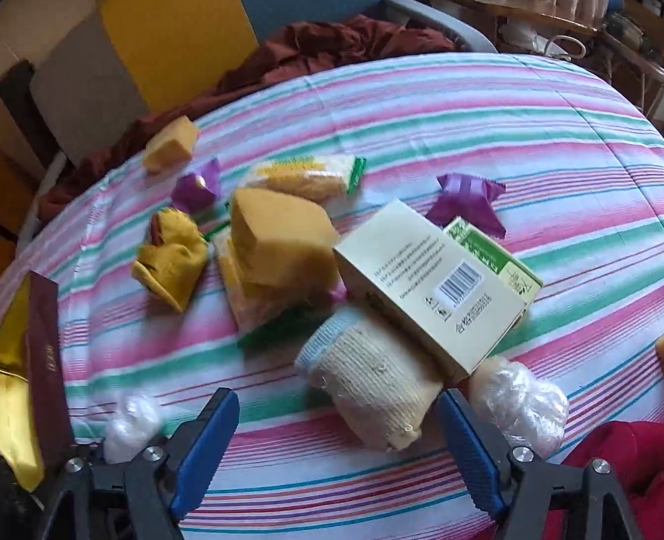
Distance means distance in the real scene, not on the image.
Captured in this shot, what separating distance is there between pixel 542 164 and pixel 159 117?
50.5 cm

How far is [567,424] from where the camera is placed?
130 mm

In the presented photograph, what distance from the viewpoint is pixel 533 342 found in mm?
162

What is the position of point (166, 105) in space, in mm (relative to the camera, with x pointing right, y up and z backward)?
(-502, 524, -732)

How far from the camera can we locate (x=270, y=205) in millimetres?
184

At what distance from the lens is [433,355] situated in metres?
0.14

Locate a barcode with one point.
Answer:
(462,284)

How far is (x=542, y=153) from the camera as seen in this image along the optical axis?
23.6 centimetres

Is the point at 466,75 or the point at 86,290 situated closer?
the point at 86,290

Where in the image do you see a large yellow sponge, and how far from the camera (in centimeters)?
(281,241), 16.4 centimeters

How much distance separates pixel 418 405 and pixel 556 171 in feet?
0.85

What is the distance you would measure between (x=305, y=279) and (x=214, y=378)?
3.89 inches

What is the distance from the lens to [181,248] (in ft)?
0.70

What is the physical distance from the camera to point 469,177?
197 mm

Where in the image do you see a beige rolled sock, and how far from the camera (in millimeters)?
(368, 382), 136 millimeters

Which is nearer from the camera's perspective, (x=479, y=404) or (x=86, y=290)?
(x=479, y=404)

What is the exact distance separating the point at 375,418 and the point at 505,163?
0.25 m

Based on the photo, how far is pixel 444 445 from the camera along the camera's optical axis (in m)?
0.15

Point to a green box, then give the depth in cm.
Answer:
(495, 255), 16.4 cm

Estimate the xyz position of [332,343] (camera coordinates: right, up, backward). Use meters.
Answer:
(0.000, -0.038, -0.152)

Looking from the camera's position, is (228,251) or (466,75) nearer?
(228,251)
